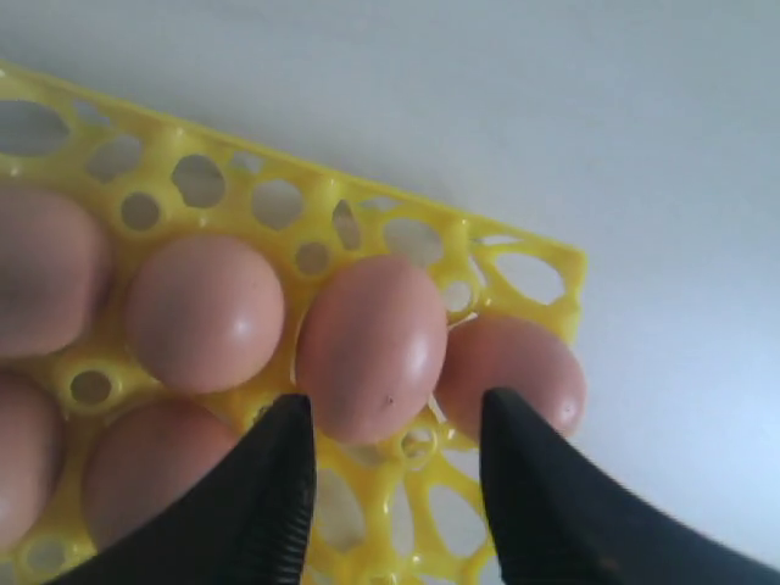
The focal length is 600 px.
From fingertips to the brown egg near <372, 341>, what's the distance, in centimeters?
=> 3.4
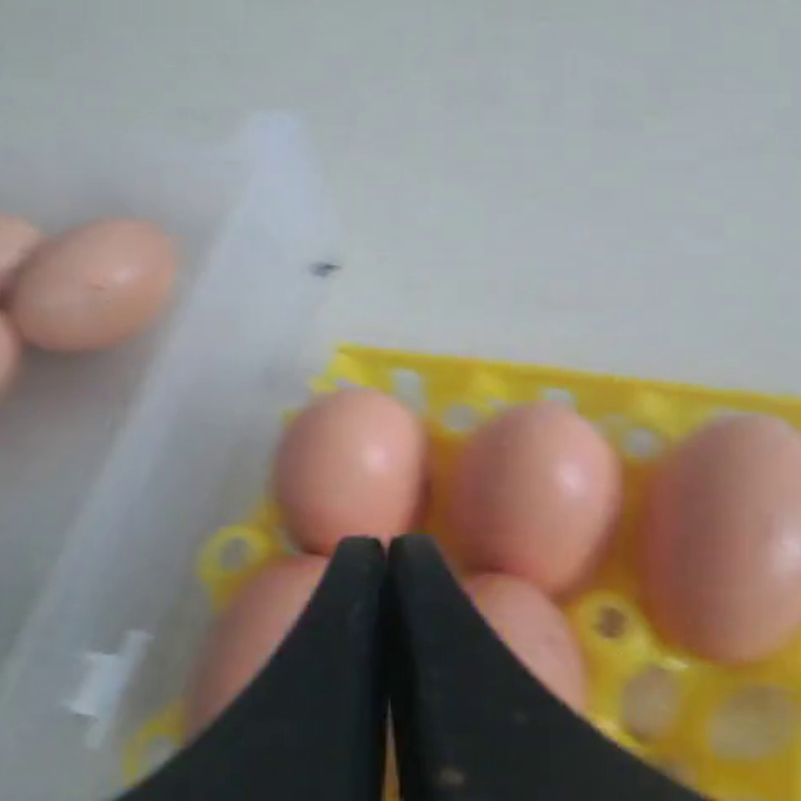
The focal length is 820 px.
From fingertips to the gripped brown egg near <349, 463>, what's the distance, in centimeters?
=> 8.0
